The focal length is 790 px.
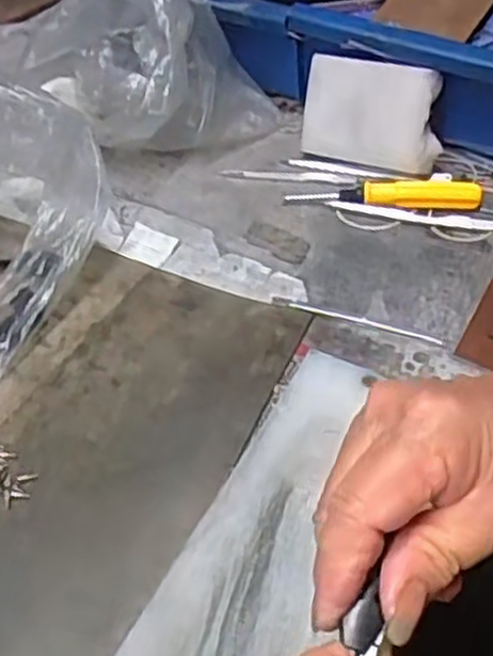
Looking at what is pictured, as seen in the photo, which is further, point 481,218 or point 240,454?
point 481,218

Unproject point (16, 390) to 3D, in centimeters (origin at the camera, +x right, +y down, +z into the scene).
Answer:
(-11.5, 3.1, 40.5)

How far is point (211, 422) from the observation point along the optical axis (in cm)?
38.4

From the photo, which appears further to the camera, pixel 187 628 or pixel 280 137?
pixel 280 137

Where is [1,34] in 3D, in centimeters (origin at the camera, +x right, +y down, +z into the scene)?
(-15.9, -19.2, 51.9)

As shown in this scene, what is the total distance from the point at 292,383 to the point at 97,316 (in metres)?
0.12

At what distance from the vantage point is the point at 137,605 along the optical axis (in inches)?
13.03

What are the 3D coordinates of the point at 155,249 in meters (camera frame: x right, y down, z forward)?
(-0.053, -0.046, 0.465)

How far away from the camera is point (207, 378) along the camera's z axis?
1.316ft

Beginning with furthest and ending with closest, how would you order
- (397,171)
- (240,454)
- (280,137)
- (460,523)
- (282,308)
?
1. (280,137)
2. (397,171)
3. (282,308)
4. (240,454)
5. (460,523)

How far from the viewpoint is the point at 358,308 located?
0.43 meters

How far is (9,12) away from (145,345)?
0.38 meters

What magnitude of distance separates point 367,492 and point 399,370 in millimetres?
170

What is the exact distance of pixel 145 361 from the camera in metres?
0.41

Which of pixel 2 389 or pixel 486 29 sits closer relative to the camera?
pixel 2 389

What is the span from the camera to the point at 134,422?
1.273 ft

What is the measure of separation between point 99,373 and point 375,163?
8.15 inches

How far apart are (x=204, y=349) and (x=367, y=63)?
19.9 centimetres

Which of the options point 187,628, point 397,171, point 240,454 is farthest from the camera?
point 397,171

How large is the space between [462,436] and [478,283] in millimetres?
212

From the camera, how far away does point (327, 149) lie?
486 millimetres

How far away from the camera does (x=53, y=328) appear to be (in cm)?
43.0

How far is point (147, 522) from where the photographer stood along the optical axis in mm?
355
